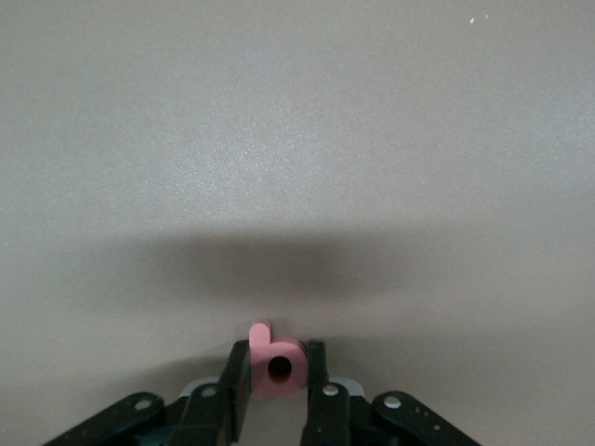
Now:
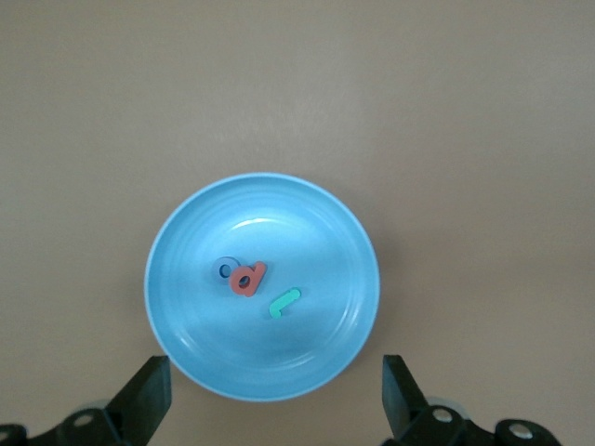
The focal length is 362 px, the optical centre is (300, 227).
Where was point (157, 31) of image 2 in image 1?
out of view
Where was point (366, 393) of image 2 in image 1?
out of view
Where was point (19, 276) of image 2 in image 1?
out of view
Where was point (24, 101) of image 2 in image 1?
out of view
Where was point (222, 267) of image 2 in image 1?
out of view
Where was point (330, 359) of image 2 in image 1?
out of view
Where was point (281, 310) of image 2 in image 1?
out of view
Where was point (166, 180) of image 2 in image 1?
out of view
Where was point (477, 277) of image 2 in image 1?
out of view
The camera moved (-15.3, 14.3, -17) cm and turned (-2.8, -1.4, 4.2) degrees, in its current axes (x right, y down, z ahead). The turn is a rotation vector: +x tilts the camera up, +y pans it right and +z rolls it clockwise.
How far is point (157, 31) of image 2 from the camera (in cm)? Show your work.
Match in image 1: out of view, so can't triangulate
Depth by eye ≈ 30.8 cm
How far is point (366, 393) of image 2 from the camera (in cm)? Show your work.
Match in image 1: out of view, so can't triangulate
Depth by eye ≈ 34.6 cm
